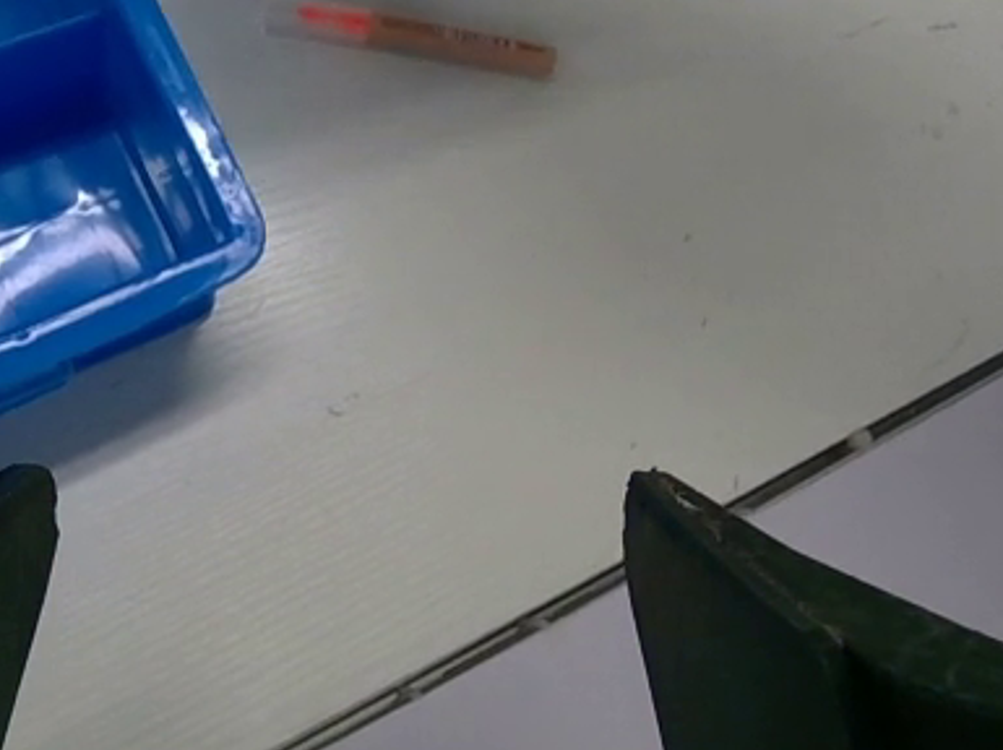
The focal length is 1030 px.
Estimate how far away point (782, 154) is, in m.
0.430
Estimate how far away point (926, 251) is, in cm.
44.3
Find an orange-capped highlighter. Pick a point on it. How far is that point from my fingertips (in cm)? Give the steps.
Where the fingertips would meet: pixel (334, 492), depth ≈ 14.9 cm
Orange-capped highlighter: pixel (324, 22), depth ≈ 38.3 cm
Ahead = object depth - fingertip depth = 38.3 - 14.9 = 23.4 cm
Right of the fingertips ≈ -1.2 cm
Down from the fingertips ≈ -15.0 cm
Total distance = √(ahead² + right² + down²) = √(23.4² + (-1.2)² + (-15.0)²) = 27.8 cm
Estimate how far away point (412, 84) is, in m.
0.390
